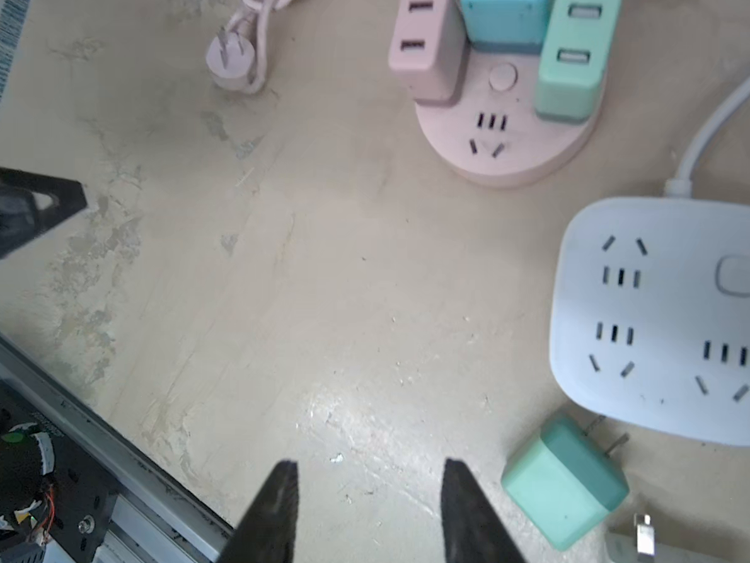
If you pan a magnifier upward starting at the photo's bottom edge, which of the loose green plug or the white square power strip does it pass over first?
the loose green plug
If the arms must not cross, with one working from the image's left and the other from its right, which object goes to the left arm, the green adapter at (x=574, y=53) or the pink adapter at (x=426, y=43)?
the pink adapter
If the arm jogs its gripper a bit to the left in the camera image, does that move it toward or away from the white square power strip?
away from
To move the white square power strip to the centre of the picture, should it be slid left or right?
left
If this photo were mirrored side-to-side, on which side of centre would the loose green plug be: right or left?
left
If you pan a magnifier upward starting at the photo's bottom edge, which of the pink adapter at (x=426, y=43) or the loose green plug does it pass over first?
the loose green plug
